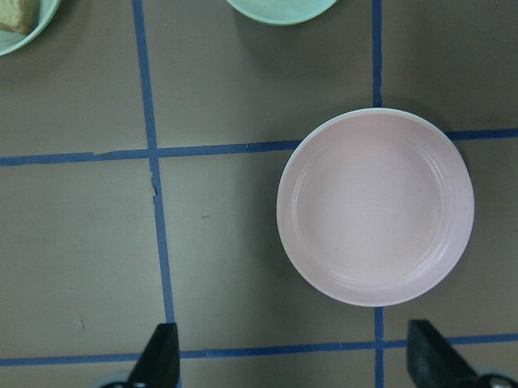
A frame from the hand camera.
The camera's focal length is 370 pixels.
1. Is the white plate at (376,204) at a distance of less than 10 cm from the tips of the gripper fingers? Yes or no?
no
